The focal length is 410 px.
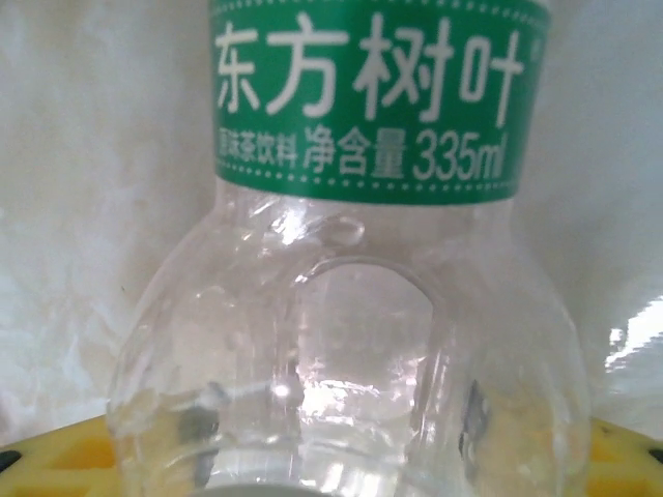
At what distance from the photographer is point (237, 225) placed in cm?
10.5

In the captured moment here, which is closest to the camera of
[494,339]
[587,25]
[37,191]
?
[587,25]

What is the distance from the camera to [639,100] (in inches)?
2.70

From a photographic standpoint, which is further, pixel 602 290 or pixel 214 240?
pixel 214 240

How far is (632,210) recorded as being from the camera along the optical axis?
0.073 m

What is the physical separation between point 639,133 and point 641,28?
0.65 inches

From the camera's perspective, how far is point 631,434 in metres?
0.066

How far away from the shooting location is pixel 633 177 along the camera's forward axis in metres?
0.072

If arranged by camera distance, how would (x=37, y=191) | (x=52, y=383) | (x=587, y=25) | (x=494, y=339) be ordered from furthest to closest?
(x=52, y=383) → (x=37, y=191) → (x=494, y=339) → (x=587, y=25)

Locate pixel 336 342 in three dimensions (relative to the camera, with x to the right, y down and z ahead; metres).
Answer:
(0.001, 0.021, 0.096)

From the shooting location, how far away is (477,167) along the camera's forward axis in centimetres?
7.8

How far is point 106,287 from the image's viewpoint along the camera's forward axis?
13.1 centimetres

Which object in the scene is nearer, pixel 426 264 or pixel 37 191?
pixel 426 264

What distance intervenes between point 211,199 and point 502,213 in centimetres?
7.0

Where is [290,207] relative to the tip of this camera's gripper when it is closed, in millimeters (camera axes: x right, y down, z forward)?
(-10, -46, 3)

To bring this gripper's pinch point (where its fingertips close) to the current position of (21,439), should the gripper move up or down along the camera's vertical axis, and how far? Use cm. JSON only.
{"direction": "down", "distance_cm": 4.8}

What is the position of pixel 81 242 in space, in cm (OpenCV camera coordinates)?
(-8.0, -0.3, 12.9)

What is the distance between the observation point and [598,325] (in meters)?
0.081

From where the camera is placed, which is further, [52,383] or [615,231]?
[52,383]

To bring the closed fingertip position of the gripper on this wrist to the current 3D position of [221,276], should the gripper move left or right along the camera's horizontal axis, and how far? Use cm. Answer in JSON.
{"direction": "left", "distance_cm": 3.0}

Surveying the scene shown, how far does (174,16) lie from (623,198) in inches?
4.07

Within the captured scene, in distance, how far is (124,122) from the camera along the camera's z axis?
0.359 ft

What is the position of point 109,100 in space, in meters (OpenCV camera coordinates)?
(-0.060, -0.041, 0.109)

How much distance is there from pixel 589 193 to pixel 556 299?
22 mm

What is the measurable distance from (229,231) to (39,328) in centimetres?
10.0

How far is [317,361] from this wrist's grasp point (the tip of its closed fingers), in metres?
0.011

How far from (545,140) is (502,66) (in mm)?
16
